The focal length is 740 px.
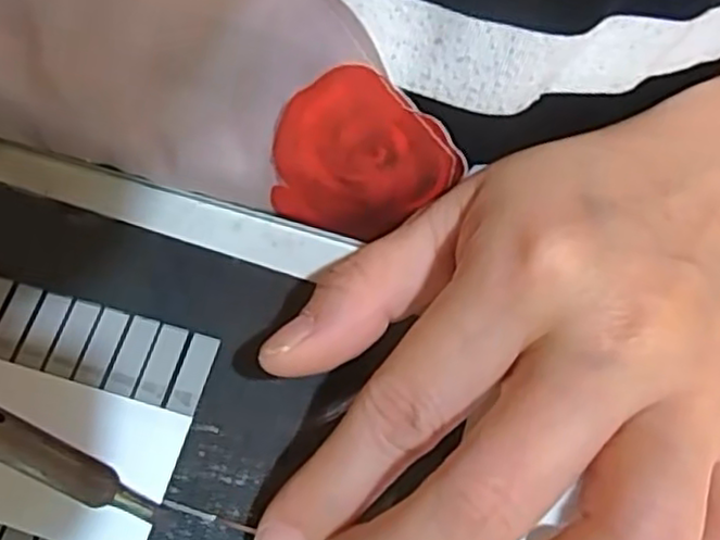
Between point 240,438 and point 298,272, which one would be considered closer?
point 240,438

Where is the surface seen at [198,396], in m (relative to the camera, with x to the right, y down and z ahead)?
(-0.039, 0.030, 0.175)

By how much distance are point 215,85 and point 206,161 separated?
0.02 metres

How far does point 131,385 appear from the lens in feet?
0.58

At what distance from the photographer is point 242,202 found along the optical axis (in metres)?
0.20

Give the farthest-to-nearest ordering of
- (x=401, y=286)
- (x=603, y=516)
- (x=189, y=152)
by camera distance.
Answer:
(x=189, y=152), (x=401, y=286), (x=603, y=516)

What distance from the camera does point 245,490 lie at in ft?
0.56

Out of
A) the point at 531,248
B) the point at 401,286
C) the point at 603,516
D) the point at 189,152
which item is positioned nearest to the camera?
the point at 603,516

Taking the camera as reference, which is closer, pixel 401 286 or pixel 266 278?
pixel 401 286

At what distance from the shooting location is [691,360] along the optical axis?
0.469 feet

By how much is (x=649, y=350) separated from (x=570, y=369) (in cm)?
1.6

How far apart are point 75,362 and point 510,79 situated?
123mm

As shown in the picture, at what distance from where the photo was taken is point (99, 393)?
0.570ft

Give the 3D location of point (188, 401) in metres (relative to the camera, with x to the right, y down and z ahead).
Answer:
(-0.041, 0.031, 0.174)

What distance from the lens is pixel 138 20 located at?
0.17 meters

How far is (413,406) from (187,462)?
58 mm

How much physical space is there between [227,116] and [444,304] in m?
0.07

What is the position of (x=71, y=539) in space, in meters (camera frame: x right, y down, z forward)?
(-0.064, 0.060, 0.160)

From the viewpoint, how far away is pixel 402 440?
14.9 centimetres

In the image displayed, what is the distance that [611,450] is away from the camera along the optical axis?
13.3cm

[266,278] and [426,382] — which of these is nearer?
[426,382]

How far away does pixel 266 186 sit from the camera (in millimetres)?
192

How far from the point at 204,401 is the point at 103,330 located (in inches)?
1.24
